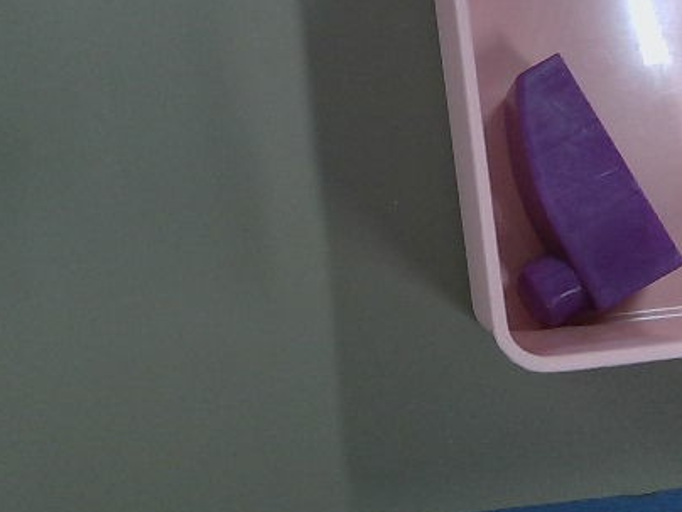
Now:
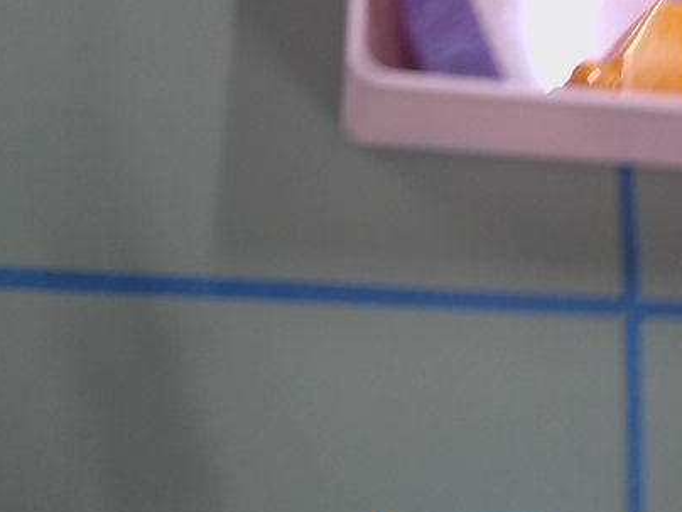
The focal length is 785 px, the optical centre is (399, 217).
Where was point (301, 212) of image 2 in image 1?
[443, 433]
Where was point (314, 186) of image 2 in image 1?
[454, 399]
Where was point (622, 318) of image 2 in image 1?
out of view
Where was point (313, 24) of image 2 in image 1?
[420, 194]
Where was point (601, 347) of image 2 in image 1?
out of view
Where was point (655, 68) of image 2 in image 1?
out of view
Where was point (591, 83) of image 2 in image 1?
out of view
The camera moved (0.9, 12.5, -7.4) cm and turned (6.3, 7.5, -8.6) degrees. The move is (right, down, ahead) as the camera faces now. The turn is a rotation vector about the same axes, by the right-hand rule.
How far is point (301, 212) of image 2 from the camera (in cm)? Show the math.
Same point in image 1: (443, 433)
Lens distortion: small
Corrected for the turn = (443, 433) rotated by (-6.3, -7.5, 8.6) degrees = (299, 527)
Shift in y = 527 - 212 = 315 px
Pixels from centre = 527 - 217 = 310 px
Depth = (focal length * move down - pixels from centre * move ahead) / shift = (785 * 12.5 - 310 * (-7.4)) / 315 = (9812.5 - (-2294)) / 315 = 12106.5 / 315 = 38.4 cm
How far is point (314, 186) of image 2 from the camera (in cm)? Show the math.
Same point in image 1: (454, 399)
Lens distortion: small
Corrected for the turn = (454, 399) rotated by (-6.3, -7.5, 8.6) degrees = (316, 492)
Shift in y = 492 - 186 = 306 px
Pixels from centre = 492 - 217 = 275 px
Depth = (focal length * move down - pixels from centre * move ahead) / shift = (785 * 12.5 - 275 * (-7.4)) / 306 = (9812.5 - (-2035)) / 306 = 11847.5 / 306 = 38.7 cm
